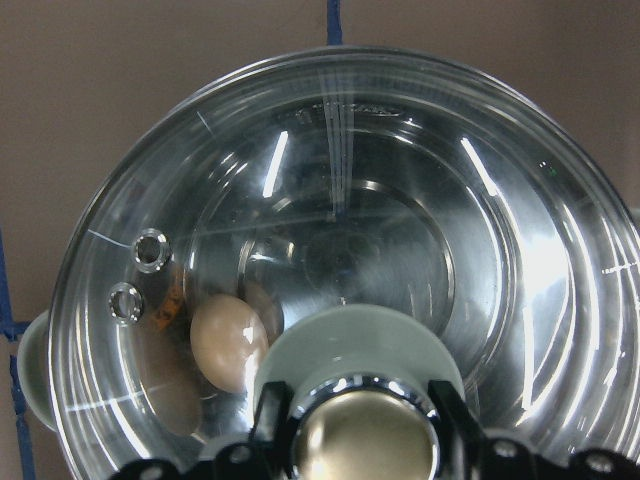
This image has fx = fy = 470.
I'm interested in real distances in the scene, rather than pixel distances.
As the crow flies, the point at x=459, y=102 to the point at x=6, y=351 is 35.5 centimetres.
The picture puts the point at x=61, y=329 at a depth of 18.7 centimetres.
The camera is separated from the point at x=459, y=102 by 19.1 centimetres.
From the look of it, the point at x=534, y=284 is 24.3 centimetres from the camera.
